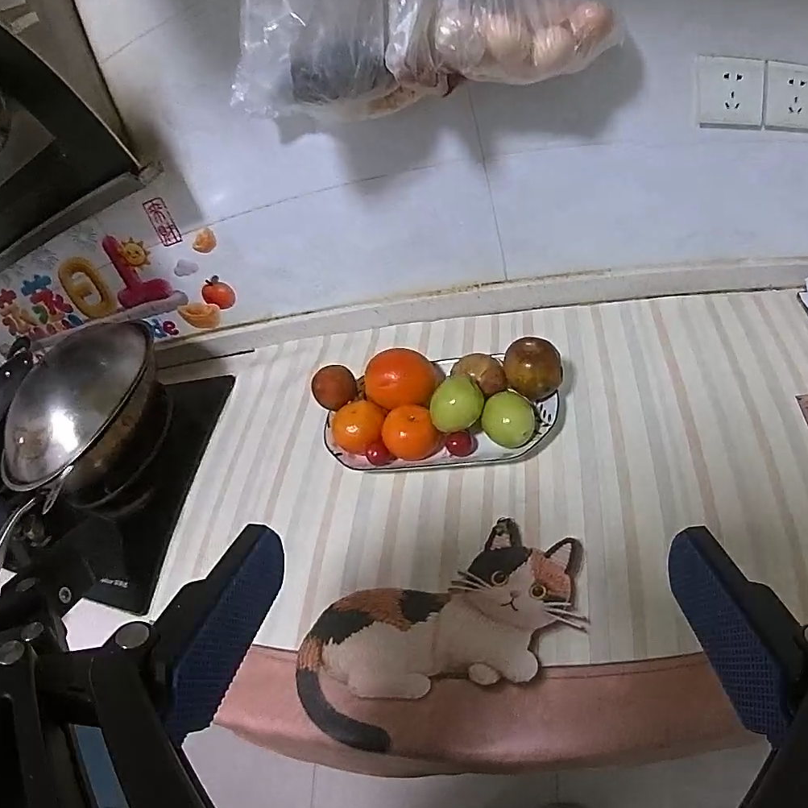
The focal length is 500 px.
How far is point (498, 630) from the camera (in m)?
0.410
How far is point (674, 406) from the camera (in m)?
0.540
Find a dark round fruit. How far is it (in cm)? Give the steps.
Location: (533, 365)
Edge pixels: (526, 338), (541, 399)
Span in pixels = √((541 - 526)² + (399 - 338)²) = 63 px
Physical span ≈ 6.7 cm
Distance from the camera = focal length × physical span / span in pixels = 500 × 6.7 / 63 = 53.2 cm
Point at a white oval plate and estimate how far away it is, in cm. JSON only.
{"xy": [488, 453], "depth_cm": 53.3}
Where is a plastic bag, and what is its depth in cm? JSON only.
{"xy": [314, 16], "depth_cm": 32.6}
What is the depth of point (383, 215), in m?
0.611
